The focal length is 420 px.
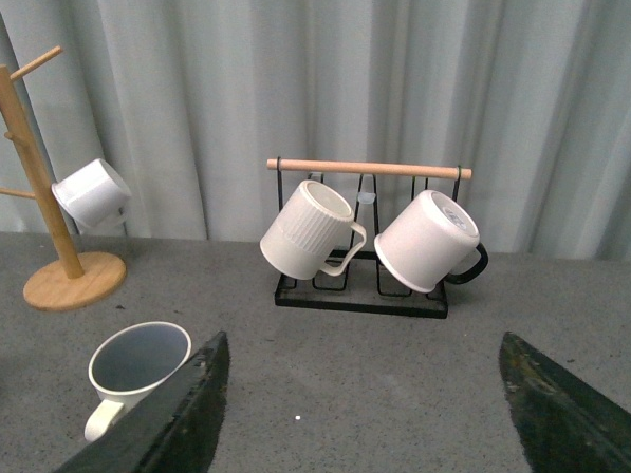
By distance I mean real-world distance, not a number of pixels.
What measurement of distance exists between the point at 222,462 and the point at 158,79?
483 mm

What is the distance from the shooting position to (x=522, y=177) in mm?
625

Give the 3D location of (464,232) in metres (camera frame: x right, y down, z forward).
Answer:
(0.160, -0.004, 0.449)

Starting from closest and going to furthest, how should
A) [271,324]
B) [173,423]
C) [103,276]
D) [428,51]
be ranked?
[173,423], [271,324], [428,51], [103,276]

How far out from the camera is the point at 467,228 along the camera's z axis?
46.2cm

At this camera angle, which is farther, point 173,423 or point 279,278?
point 279,278

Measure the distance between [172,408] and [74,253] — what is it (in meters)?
0.60

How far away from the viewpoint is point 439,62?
22.31 inches

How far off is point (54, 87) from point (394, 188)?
49.1 cm

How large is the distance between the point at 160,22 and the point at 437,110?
387 millimetres

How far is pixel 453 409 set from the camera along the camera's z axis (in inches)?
16.28

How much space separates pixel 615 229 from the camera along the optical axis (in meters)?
0.66

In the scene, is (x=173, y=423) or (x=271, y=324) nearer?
(x=173, y=423)

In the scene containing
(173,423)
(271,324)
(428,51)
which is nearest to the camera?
(173,423)

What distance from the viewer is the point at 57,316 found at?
1.799 ft

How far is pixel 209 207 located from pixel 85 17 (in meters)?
0.31

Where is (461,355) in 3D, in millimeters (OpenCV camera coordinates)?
(168, 137, 477)

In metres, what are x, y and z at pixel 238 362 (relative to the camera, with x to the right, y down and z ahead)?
(-0.087, 0.143, 0.472)

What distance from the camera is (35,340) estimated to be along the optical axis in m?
0.51

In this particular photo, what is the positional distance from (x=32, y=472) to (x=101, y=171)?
33.8cm

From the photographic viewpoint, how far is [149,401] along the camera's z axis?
73mm

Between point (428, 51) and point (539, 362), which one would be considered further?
point (428, 51)

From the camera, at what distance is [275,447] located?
38.0 centimetres
